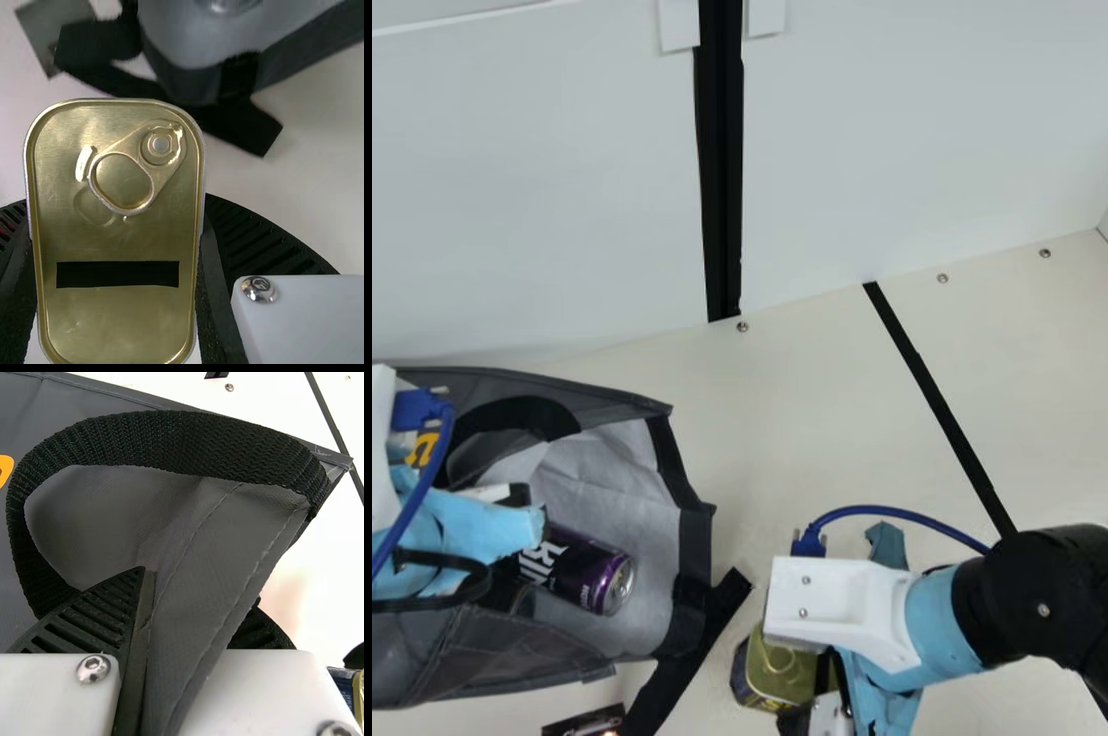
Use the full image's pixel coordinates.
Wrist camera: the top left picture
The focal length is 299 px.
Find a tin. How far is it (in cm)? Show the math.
Position in the image: (118, 315)
Endpoints: (31, 231), (198, 231)
Span in the image = 198 − 31 = 167 px
Physical span ≈ 5.1 cm
Distance = focal length × physical span ÷ span in the image = 299 × 5.1 ÷ 167 = 9.1 cm
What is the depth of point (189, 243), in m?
0.09
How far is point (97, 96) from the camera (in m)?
0.24
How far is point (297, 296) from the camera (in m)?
0.06
